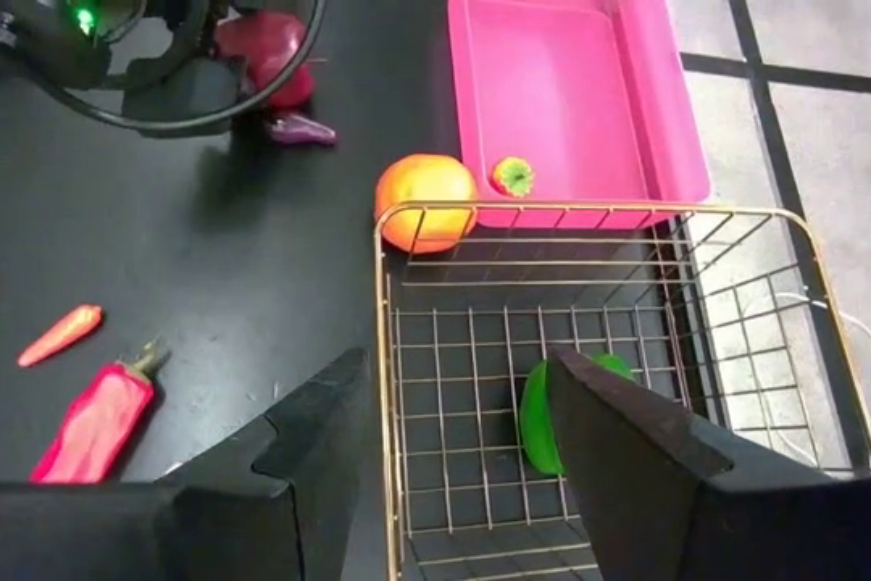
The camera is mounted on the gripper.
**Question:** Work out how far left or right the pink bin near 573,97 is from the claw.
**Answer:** right 13.0 centimeters

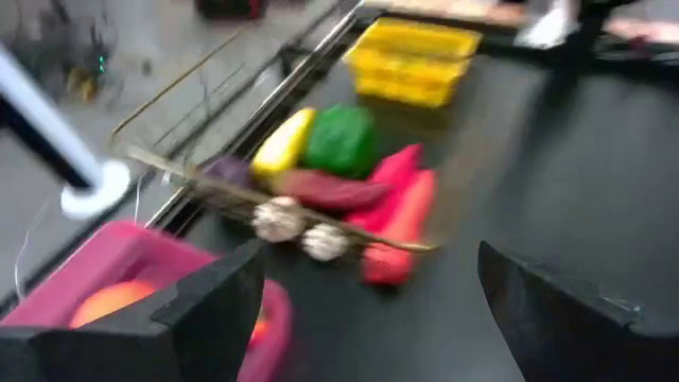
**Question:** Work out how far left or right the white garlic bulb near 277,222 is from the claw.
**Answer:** left 7.2 centimeters

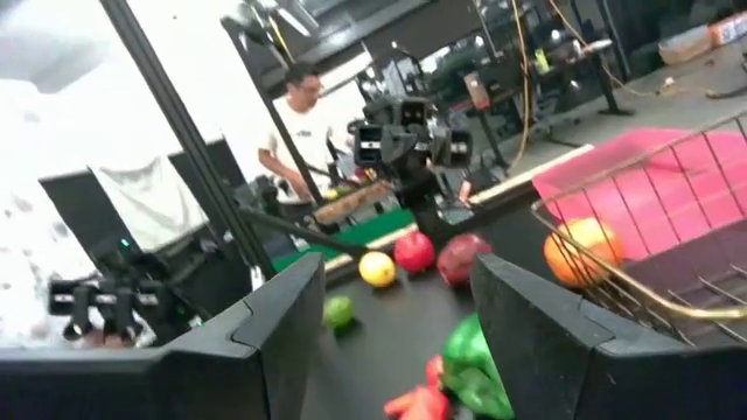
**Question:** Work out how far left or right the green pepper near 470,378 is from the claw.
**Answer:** right 6.8 centimeters

